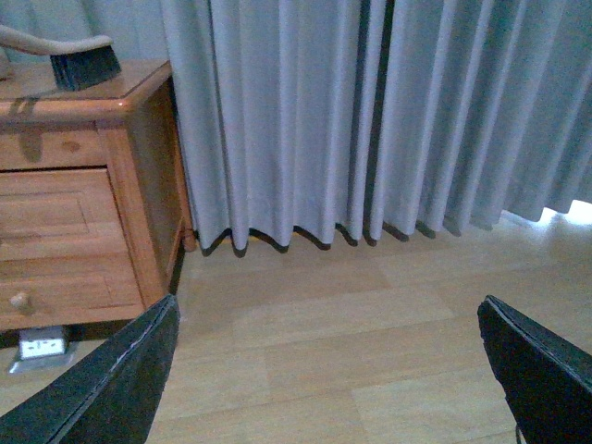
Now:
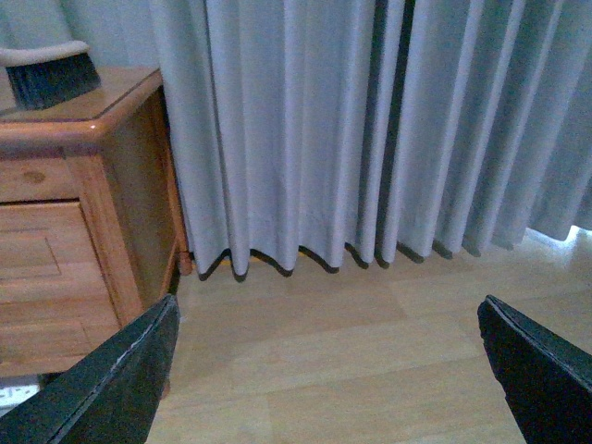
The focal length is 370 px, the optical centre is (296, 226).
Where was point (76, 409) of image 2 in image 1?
on the gripper
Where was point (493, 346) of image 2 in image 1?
on the gripper
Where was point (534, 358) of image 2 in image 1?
on the gripper
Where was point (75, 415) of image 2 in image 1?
on the gripper
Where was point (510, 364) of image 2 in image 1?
on the gripper
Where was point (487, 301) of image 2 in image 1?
on the gripper
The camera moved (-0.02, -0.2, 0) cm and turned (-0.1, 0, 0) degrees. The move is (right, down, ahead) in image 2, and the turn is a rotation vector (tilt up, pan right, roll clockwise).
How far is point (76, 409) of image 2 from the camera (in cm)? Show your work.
Same point in image 1: it moves with the camera, so can't triangulate
Estimated depth ≈ 6.2 cm
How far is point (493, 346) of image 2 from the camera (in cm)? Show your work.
Same point in image 1: it moves with the camera, so can't triangulate
Estimated depth ≈ 9.3 cm
